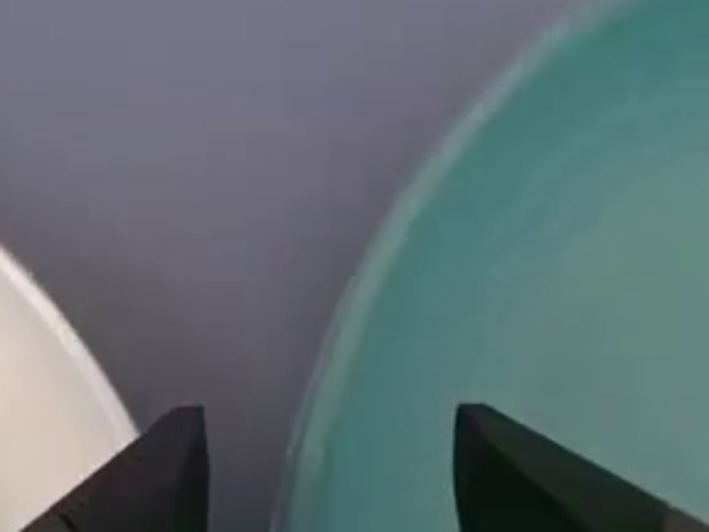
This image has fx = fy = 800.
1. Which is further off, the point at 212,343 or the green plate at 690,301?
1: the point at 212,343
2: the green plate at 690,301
2
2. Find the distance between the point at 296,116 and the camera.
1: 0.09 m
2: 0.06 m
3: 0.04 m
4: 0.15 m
4
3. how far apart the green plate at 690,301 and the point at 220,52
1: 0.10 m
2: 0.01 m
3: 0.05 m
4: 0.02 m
1
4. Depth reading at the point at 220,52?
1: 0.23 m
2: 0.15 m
2
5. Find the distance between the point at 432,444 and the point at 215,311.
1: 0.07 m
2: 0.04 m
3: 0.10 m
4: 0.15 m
2
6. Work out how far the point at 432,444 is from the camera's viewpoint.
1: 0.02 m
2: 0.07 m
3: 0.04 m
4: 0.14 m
4
